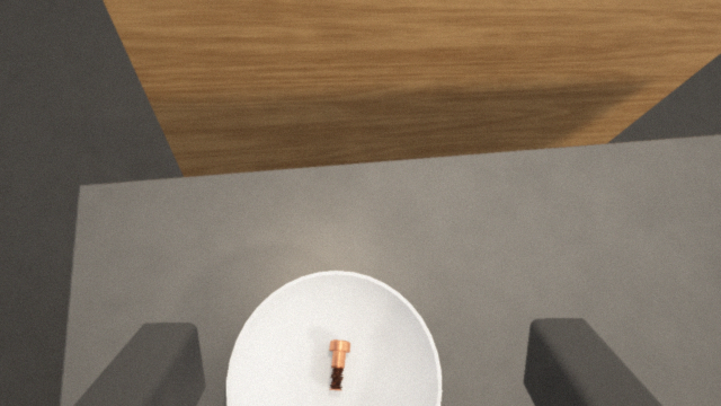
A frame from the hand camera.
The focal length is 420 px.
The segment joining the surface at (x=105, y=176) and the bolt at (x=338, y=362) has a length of 1.158 m.
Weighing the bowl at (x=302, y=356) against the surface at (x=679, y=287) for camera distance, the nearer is the bowl at (x=302, y=356).
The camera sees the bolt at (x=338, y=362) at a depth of 0.359 m.
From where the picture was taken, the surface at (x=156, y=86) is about 0.719 m away.
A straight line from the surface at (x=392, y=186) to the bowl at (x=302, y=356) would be 0.196 m long.
